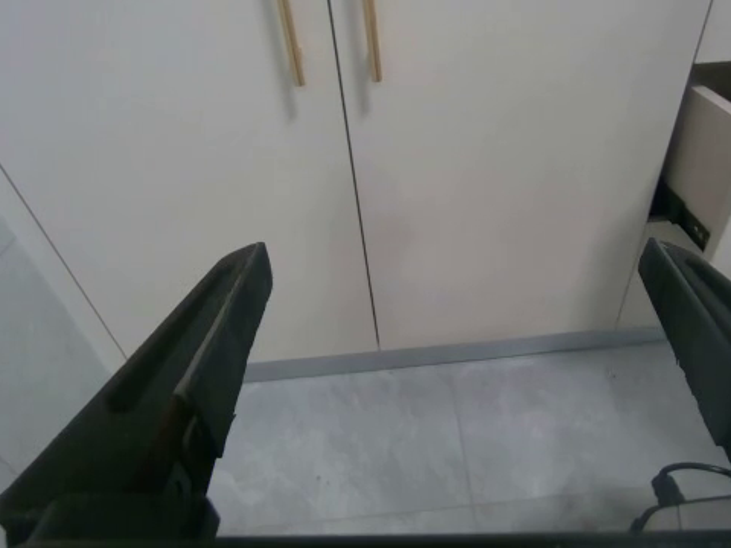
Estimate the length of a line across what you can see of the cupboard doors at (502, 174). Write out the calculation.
Real size ~ 41.0 cm
Edges: (358, 174), (657, 174)
Size in pixels = 657 - 358 = 299 px
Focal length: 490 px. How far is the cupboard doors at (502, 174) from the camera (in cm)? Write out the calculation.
Depth = focal length * real size / size in pixels = 490 * 41.0 / 299 = 67.2 cm
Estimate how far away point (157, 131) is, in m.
0.564
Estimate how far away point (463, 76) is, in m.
0.567
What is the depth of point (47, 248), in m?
0.639
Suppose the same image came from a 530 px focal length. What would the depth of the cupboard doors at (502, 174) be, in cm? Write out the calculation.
Depth = focal length * real size / size in pixels = 530 * 41.0 / 299 = 72.7 cm
